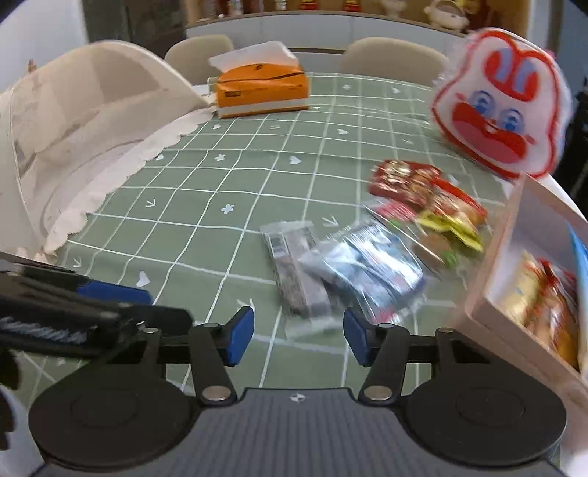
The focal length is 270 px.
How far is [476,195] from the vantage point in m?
0.276

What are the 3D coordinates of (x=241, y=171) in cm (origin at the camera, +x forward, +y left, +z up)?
(31.0, 6.7, 9.1)

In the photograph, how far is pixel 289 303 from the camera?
0.639 ft

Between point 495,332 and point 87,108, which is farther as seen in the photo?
point 87,108

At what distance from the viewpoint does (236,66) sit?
0.389 meters

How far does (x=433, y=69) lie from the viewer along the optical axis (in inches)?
24.35

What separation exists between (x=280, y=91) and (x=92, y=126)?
38.9 centimetres

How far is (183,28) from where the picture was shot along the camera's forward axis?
101.0 centimetres

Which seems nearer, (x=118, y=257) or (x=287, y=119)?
(x=118, y=257)

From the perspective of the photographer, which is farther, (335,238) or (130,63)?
(130,63)

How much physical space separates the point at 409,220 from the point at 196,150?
0.963ft

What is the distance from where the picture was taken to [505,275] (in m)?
0.202

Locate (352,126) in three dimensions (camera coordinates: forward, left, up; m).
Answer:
(0.385, -0.083, 0.187)

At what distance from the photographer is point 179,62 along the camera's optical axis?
0.971 meters

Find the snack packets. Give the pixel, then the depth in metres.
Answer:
(368,264), 0.202 metres

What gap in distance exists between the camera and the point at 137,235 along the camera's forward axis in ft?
0.812

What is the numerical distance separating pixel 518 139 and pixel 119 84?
68.5 cm

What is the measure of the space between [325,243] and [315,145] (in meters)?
0.182
